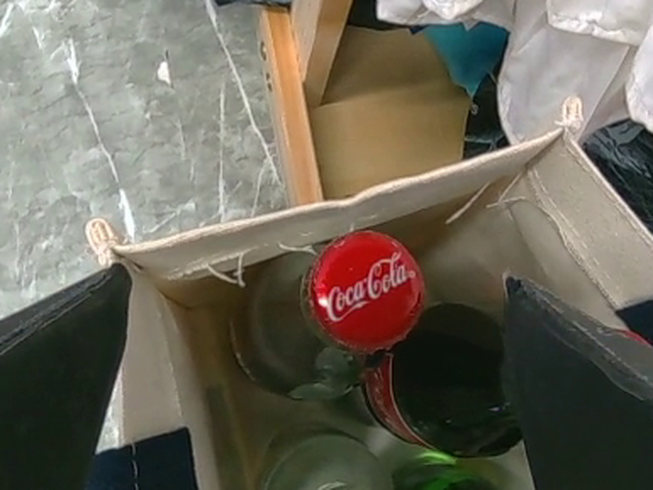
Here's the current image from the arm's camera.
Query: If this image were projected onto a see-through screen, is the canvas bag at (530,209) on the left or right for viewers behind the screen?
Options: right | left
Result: left
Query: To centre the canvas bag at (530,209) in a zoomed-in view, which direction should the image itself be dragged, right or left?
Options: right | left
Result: left
